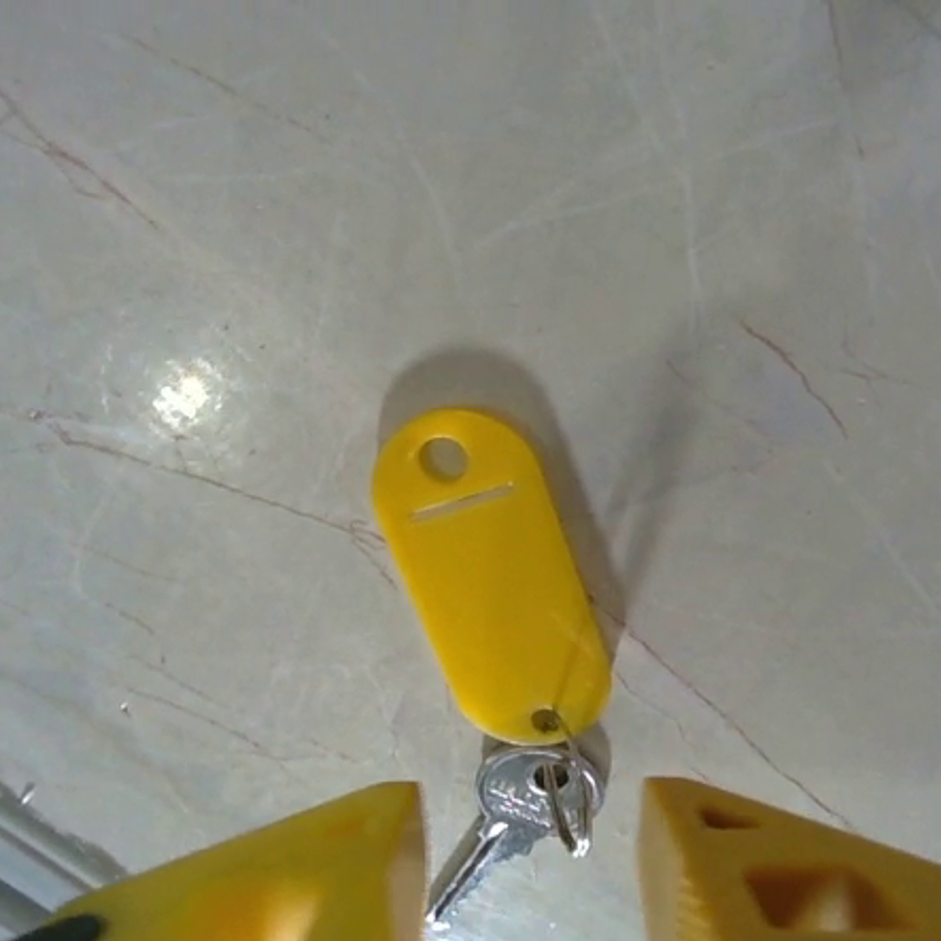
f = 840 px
**Question:** Is it true that the key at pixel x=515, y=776 is more than 0.04 m off the gripper's pointing axis? Answer in JSON.
**Answer:** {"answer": false}

**Question:** To bring the key over to the yellow plastic tag, does the robot need to move it down or up in the image? Answer in JSON.
**Answer:** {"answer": "up"}

